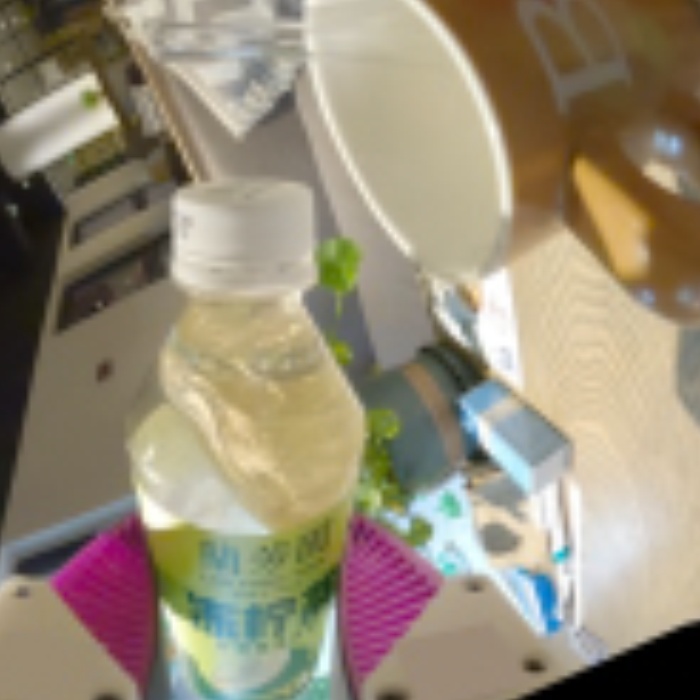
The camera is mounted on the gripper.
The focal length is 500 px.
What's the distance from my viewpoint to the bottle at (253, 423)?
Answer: In camera coordinates, the bottle at (253, 423) has a depth of 9cm.
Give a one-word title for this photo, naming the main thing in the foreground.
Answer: Bottle
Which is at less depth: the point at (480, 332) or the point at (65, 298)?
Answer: Measured from the camera, the closer of the point at (480, 332) and the point at (65, 298) is the point at (480, 332).
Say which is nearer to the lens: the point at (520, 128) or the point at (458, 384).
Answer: Looking at the point at (520, 128) and the point at (458, 384), what sits nearer the lens is the point at (520, 128).
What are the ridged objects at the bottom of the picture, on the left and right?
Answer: Magenta gripper fingers
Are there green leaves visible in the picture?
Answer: Yes, there are some green leaves.
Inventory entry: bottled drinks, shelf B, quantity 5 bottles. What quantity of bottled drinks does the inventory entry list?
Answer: The entry lists 5 bottles.
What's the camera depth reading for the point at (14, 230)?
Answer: The point at (14, 230) lies at roughly 400cm from the camera.
